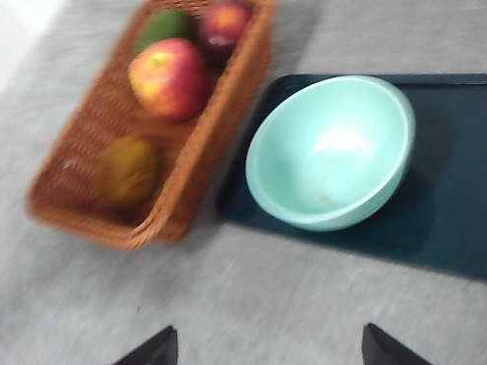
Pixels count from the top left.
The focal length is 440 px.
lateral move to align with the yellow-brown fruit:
Left by 13.3 centimetres
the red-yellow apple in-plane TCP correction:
Left by 9.3 centimetres and up by 5.6 centimetres
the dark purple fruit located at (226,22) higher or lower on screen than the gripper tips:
Higher
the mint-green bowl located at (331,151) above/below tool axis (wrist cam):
Up by 0.2 centimetres
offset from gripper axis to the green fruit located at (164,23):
Left by 10.7 centimetres and up by 10.9 centimetres
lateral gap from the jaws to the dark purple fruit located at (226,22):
Left by 3.9 centimetres
